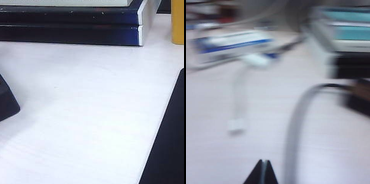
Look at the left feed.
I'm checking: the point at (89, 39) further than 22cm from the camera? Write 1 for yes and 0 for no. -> 1
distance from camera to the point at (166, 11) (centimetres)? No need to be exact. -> 48cm
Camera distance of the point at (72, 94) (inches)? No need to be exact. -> 13in
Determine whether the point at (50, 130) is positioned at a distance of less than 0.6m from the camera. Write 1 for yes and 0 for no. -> 1
